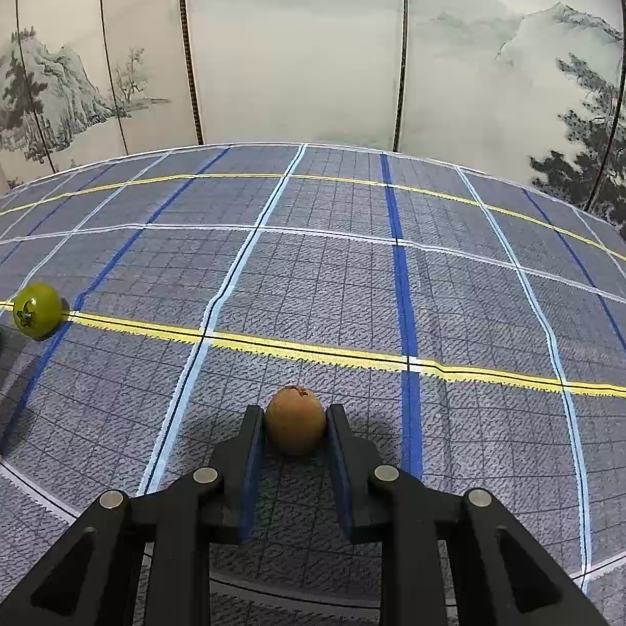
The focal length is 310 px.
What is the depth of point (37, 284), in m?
0.153
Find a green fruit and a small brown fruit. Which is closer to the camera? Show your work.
Green fruit: pixel (38, 304), depth ≈ 14.7 cm
Small brown fruit: pixel (293, 417), depth ≈ 10.8 cm
Depths: 10.8 < 14.7
Closer to the camera: small brown fruit
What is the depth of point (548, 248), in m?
0.218
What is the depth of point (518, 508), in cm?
9.3
